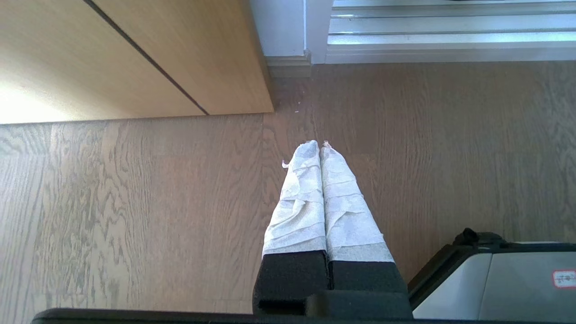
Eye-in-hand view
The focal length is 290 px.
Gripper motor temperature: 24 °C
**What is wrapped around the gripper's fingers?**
White tape or cloth-like wrapping is on the gripper's fingers.

**Give me the direct distance from pixel (110, 218) to the tan wood door near (135, 54). (Unit: cm) Format: JSON**
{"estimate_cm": 44.4}

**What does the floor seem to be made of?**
Wood or wood laminate

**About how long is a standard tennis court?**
About 23.8 metres (78 feet)

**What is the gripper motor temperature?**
The gripper motor temperature is 24 °C.

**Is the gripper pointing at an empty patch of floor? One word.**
Yes

